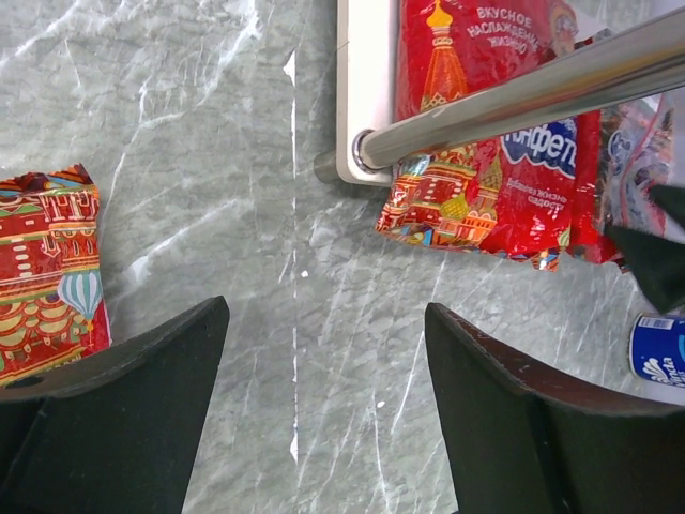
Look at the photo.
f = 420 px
Which would the camera see as farther away: the spot at pixel <92, 70> or the spot at pixel <463, 383>?
spot at pixel <92, 70>
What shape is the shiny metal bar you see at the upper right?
Long and cylindrical
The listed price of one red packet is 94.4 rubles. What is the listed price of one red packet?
94.4 rubles
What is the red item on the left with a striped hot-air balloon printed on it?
It is a printed red bag or packet.
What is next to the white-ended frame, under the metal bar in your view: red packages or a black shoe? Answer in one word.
Packages
